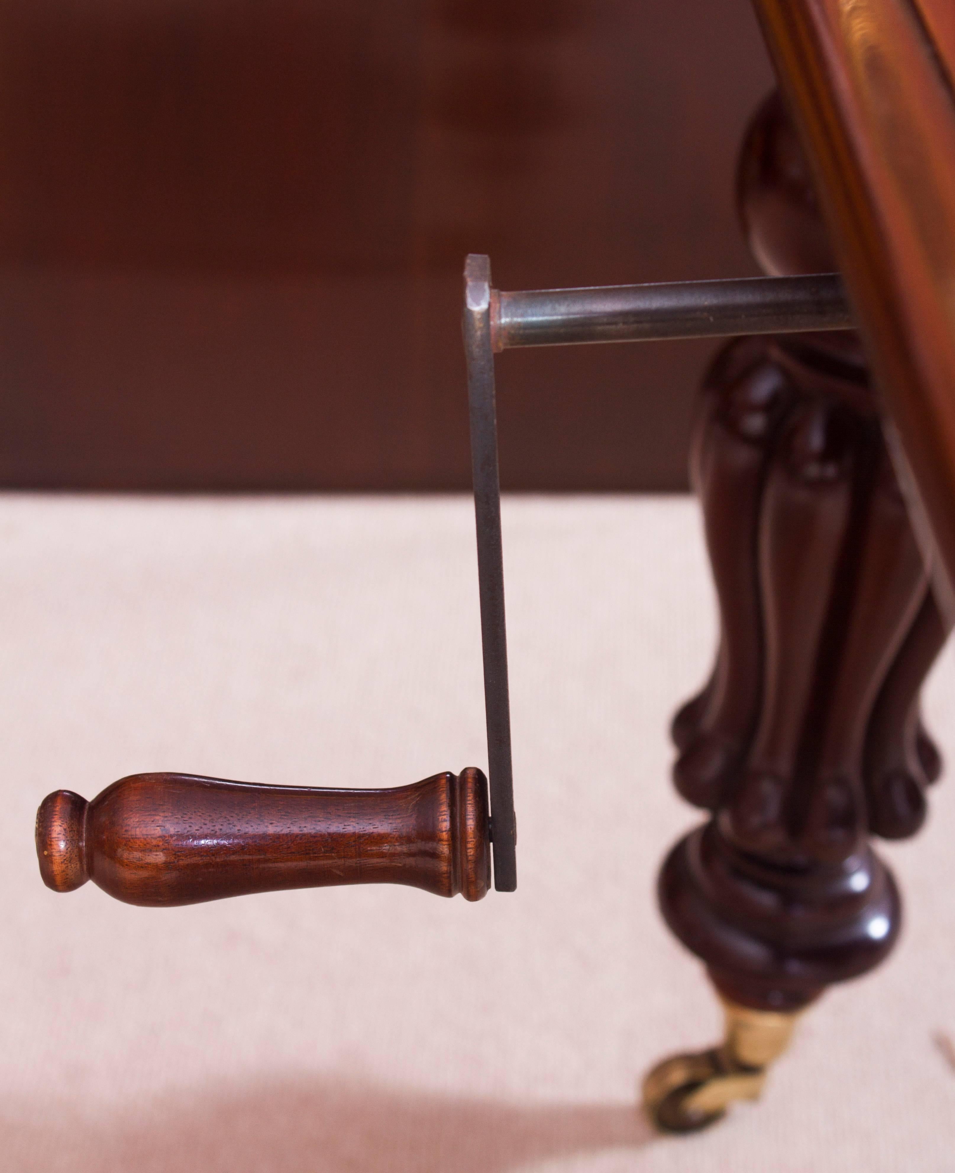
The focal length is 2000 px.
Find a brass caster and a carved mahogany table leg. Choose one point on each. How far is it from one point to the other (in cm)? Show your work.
Brass caster: at (717, 1071), depth ≈ 104.3 cm
Carved mahogany table leg: at (792, 672), depth ≈ 85.9 cm
Offset in the image plane ≈ 21.7 cm
Depth offset = 104.3 - 85.9 = 18.4 cm
Distance = sqrt(offset in the image plane^2 + depth offset^2) = sqrt(21.7^2 + 18.4^2) = 28.5 cm
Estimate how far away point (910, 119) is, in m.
0.496
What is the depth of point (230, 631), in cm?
143.1
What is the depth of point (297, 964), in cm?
115.2
